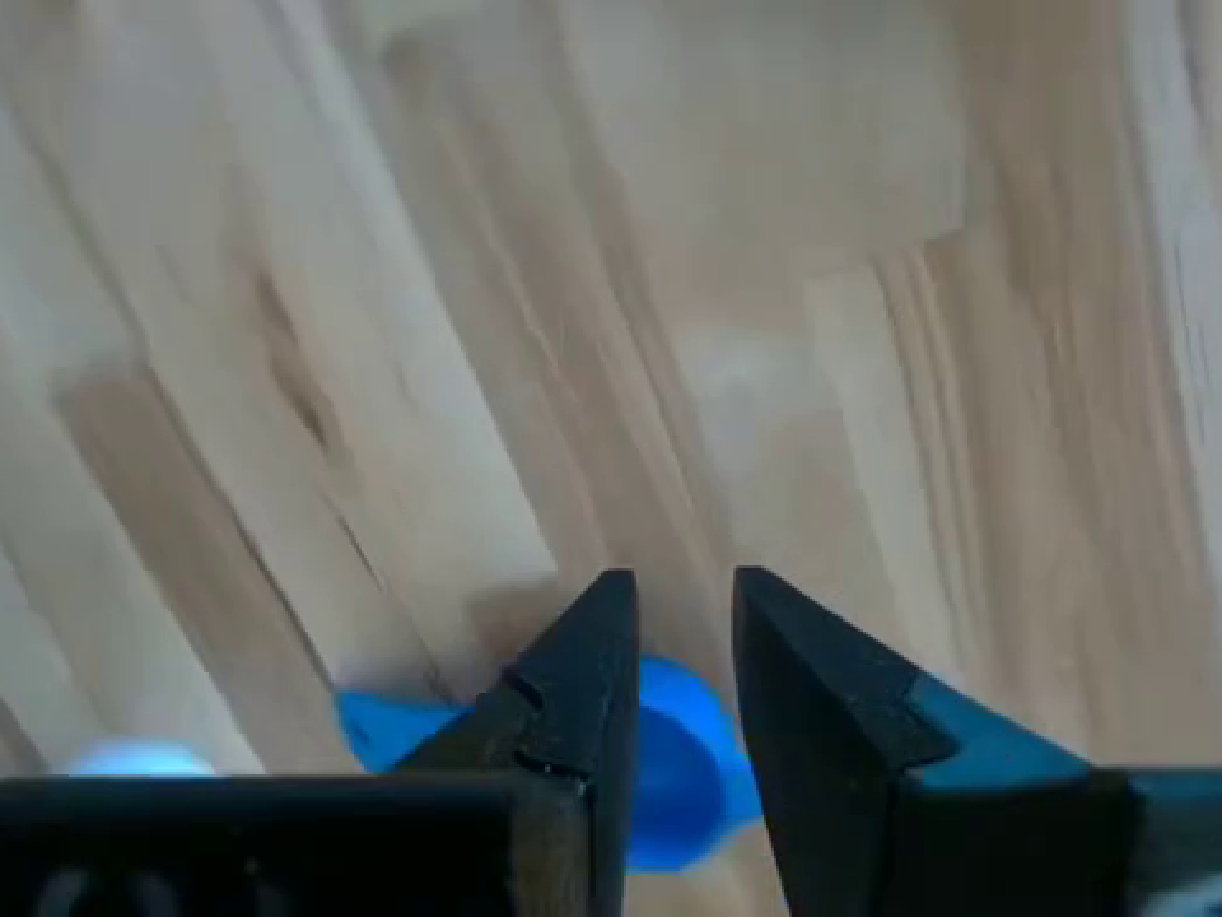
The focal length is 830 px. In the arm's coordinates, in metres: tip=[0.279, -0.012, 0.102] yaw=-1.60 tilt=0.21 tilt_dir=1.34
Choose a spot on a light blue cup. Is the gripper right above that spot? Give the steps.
Light blue cup: pixel (696, 803)
Going straight down, the gripper lands at: (748, 398)
Gap right in the image: about -0.007 m
Gap up in the image: about -0.106 m
Image right, in the arm's axes = (cos(yaw), sin(yaw)) = (cos(-1.60), sin(-1.60)) = (-0.029, -1.000)
Image up, in the arm's axes = (-sin(yaw), cos(yaw)) = (1.000, -0.029)
Move = gap right * image right + gap up * image up = -0.007 * (-0.029, -1.000) + (-0.106) * (1.000, -0.029) = (-0.106, 0.010) m
New position = tip + move = (0.279, -0.012) + (-0.106, 0.010) = (0.173, -0.002) m
Length of the move = sqrt((-0.106)^2 + 0.010^2) = 0.106 m
Lined up (within 0.02 m)? 0.106 >= 0.02, so no
